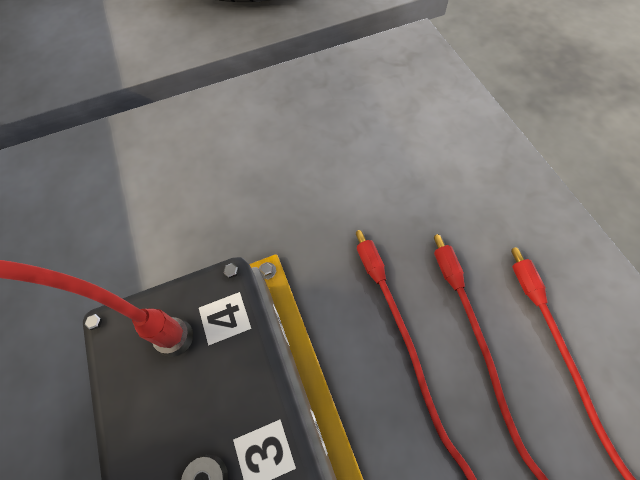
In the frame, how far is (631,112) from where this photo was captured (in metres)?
1.48

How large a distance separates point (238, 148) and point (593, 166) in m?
1.43

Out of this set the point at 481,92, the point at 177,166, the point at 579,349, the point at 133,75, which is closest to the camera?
the point at 579,349

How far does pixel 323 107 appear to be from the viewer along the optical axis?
460 mm

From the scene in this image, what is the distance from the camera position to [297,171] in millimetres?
421

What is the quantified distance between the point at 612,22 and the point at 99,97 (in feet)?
6.92

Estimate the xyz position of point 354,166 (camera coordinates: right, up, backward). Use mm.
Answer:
(37, 79, -421)

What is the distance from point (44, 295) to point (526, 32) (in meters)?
2.01

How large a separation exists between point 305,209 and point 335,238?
0.148 ft

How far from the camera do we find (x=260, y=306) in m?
0.26

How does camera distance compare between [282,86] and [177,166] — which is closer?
[177,166]

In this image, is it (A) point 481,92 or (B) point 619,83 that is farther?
(B) point 619,83

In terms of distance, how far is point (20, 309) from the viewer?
0.36 meters

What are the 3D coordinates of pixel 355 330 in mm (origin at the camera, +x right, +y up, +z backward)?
(31, -79, -343)

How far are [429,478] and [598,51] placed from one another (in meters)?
1.97

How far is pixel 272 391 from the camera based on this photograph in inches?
9.03

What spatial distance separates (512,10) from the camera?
1768 mm

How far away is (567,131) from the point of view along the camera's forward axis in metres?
1.45

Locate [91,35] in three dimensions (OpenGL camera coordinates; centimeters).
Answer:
(-33.2, 29.8, -56.8)

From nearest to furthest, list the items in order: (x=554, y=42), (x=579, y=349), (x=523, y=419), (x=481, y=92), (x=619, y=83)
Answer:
(x=523, y=419), (x=579, y=349), (x=481, y=92), (x=619, y=83), (x=554, y=42)

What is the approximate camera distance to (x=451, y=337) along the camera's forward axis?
1.104ft

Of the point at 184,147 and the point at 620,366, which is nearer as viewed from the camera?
the point at 620,366

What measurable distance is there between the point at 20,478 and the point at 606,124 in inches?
72.77
